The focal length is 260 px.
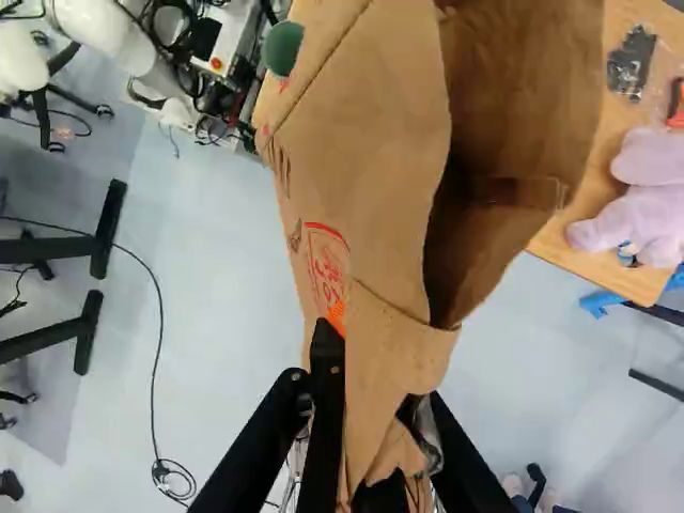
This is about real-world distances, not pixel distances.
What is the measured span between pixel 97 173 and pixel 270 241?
1.056 meters

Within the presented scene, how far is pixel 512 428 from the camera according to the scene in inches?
55.79

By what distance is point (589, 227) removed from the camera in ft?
1.747

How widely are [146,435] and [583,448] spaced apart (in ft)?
8.673

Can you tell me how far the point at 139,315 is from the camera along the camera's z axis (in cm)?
149.2

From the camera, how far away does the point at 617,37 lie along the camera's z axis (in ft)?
1.673

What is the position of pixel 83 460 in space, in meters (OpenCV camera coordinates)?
(-1.880, 1.353, 1.701)

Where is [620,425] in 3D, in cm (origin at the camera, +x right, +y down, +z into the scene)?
(150.7, 88.7, 136.7)

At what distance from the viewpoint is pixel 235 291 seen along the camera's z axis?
4.634ft

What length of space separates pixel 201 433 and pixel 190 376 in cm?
38.0

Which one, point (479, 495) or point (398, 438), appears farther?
point (398, 438)

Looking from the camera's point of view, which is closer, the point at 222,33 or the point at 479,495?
the point at 479,495

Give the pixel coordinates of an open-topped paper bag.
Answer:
(369, 139)

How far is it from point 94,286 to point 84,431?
3.430ft

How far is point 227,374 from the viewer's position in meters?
1.489

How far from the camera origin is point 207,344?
1.474 m

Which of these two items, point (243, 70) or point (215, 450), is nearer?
point (243, 70)

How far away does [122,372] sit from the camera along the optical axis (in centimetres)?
156.0
